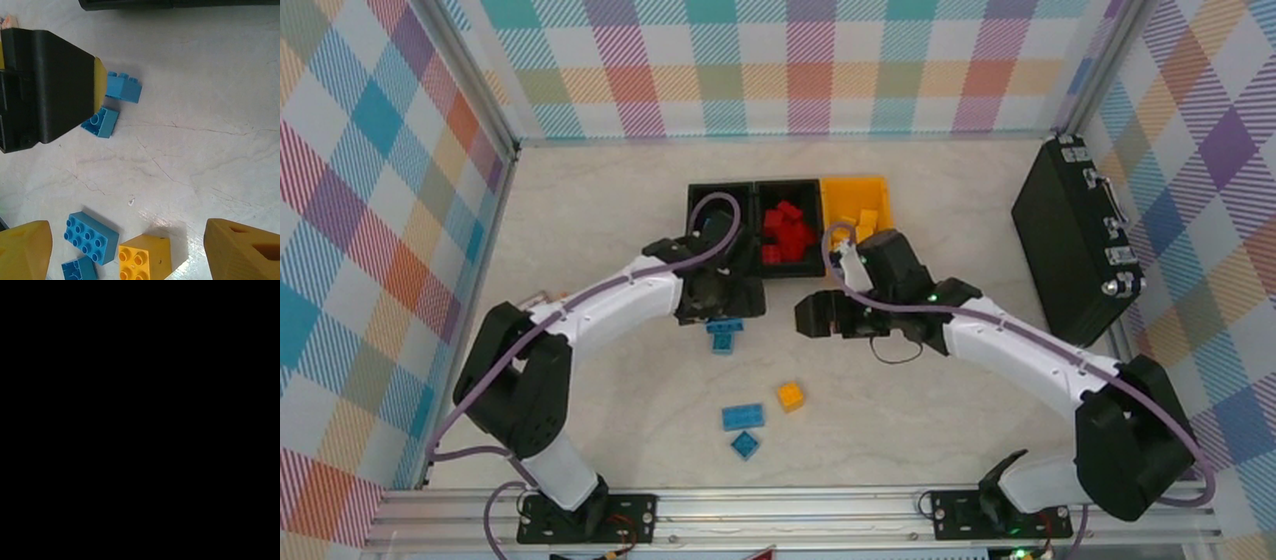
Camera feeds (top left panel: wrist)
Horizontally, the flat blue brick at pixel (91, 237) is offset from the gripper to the left.
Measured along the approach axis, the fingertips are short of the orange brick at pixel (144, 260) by 2.4 inches.
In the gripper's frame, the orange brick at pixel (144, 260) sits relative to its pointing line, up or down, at 3.8 inches down.
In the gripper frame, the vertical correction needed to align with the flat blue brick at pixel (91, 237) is 5.1 inches down.
